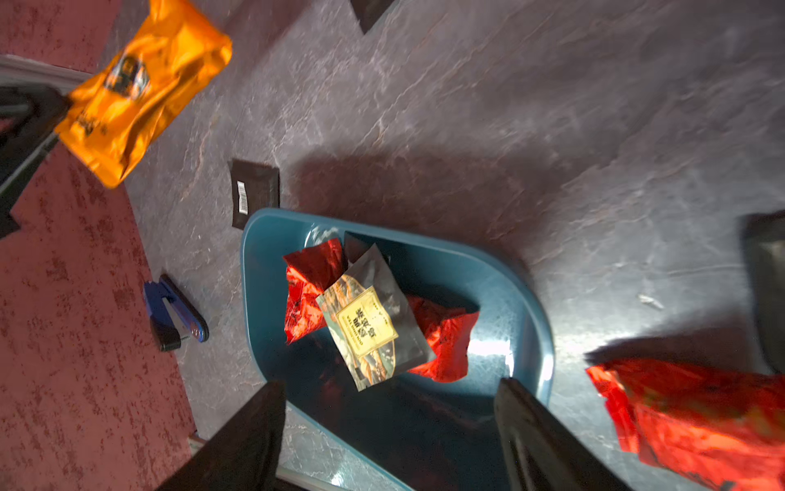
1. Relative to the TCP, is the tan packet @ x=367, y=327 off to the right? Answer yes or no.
No
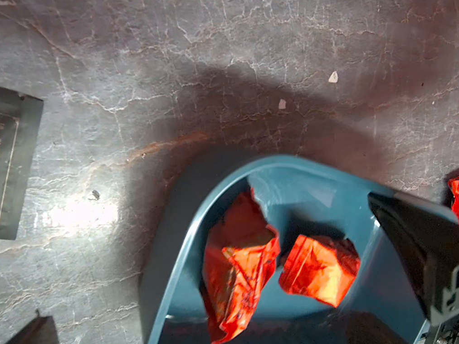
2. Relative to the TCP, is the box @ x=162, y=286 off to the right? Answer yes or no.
No
